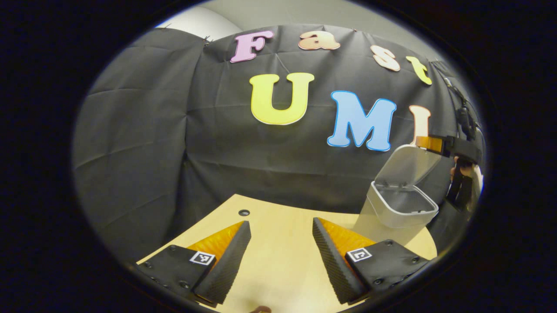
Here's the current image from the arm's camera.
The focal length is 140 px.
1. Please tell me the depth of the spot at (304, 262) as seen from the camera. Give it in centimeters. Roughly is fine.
35 cm.
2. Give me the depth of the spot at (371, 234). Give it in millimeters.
288 mm.
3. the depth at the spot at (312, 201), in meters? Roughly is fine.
0.72 m.
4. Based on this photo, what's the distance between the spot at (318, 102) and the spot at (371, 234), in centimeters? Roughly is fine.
67 cm.
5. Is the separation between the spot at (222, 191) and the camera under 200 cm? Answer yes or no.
Yes.
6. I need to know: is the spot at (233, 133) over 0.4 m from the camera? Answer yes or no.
Yes.
